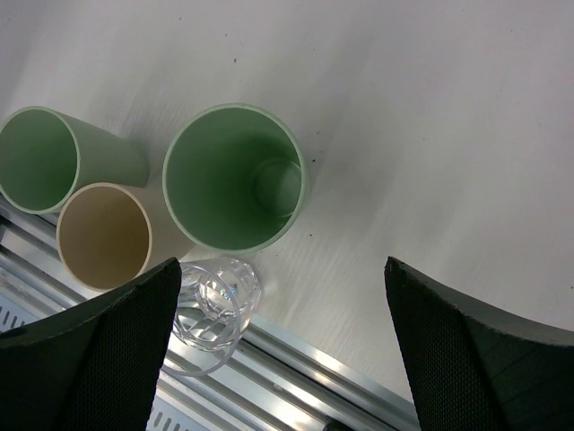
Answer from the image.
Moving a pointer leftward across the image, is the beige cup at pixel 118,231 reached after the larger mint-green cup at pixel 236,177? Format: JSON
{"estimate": "yes"}
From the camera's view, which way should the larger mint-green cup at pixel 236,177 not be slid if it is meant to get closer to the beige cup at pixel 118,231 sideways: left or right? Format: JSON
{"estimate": "right"}
